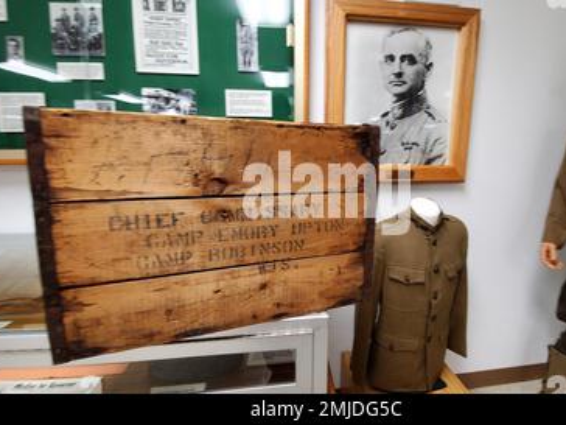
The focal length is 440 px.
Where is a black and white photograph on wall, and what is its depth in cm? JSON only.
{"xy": [403, 89], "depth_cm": 166.7}
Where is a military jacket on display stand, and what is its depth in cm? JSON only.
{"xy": [412, 305], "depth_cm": 146.7}
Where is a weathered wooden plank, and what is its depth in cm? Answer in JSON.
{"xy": [190, 224], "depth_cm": 82.1}
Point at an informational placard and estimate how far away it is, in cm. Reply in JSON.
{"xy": [14, 109], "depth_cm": 138.5}
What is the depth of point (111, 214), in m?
0.775
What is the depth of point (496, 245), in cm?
193.3
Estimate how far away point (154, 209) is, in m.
0.797
